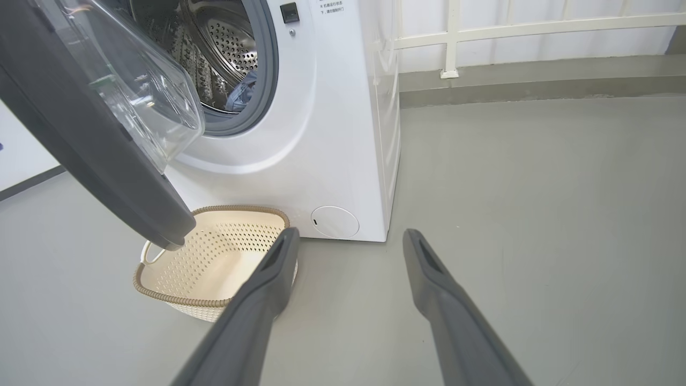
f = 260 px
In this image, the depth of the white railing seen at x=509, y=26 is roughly 84.9 centimetres.
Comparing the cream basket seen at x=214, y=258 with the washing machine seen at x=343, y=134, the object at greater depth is the cream basket.
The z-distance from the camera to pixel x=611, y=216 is 48.9 centimetres.
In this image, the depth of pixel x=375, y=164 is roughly 41.6 centimetres.
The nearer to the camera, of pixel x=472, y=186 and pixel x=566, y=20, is pixel x=472, y=186.
